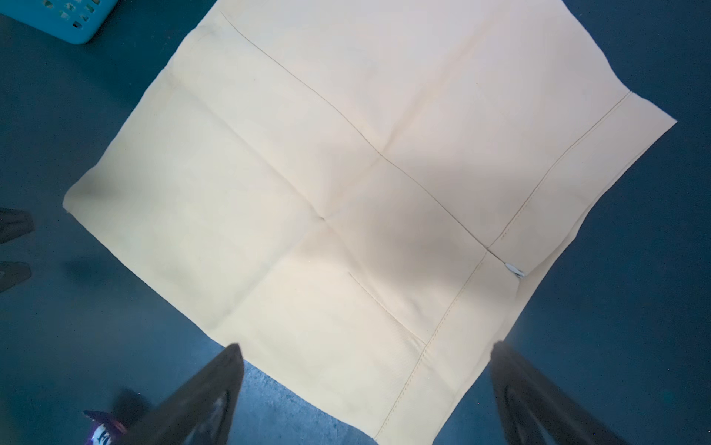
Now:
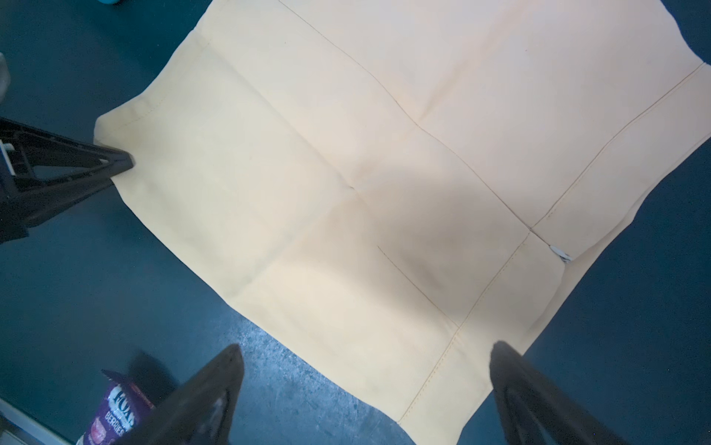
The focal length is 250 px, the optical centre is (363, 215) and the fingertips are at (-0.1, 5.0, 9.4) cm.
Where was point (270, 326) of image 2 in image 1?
[251, 355]
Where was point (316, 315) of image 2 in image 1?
[294, 341]
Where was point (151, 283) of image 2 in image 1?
[132, 320]
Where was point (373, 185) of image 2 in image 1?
[342, 214]
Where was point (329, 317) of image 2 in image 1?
[306, 342]
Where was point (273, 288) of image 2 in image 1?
[252, 317]
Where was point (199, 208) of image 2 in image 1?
[178, 245]
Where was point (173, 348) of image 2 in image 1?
[157, 382]
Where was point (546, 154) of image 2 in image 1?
[497, 179]
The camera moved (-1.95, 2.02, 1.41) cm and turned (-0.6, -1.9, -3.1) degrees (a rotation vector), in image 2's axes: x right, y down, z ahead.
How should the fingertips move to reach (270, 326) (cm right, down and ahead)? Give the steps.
Same point in image 1: (251, 355)
Lens distortion: small, but non-square pixels can throw off triangulation
Depth ≈ 21.0 cm
Right of the camera ≈ -7.9 cm
Down from the camera ≈ 8.8 cm
From the fingertips = (right, down, depth) - fingertips = (-7.9, 8.8, 21.0) - (-0.1, 5.0, 9.4) = (-7.8, 3.8, 11.6) cm
Between the fingers? no
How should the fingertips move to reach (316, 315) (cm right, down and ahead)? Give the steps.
Same point in image 1: (294, 341)
Lens distortion: small
Without the rotation = (294, 341) rotated by (0.6, 1.9, 3.1) degrees = (297, 333)
Shift in x = 297 - 316 = -19 px
Pixels from centre = 297 - 363 = -66 px
Depth = (focal length * move right - pixels from centre * move ahead) / shift = (250 * (-1.95) - (-66) * 1.41) / (-19) = (-487.5 - (-93.06)) / (-19) = -394.44 / (-19) = 20.8 cm
Right of the camera ≈ -4.0 cm
Down from the camera ≈ 7.8 cm
From the fingertips = (right, down, depth) - fingertips = (-4.0, 7.8, 20.8) - (-0.1, 5.0, 9.4) = (-3.9, 2.8, 11.4) cm
Between the fingers? no
